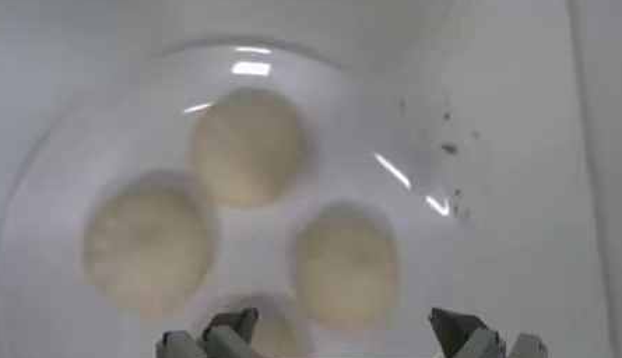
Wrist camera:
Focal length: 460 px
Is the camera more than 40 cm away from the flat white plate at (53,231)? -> no
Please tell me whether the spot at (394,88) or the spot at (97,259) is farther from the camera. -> It would be the spot at (394,88).
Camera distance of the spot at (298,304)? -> 32.5 cm from the camera.
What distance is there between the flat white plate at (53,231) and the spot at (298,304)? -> ~16.9 cm
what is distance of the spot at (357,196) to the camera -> Roughly 34.8 cm from the viewpoint.
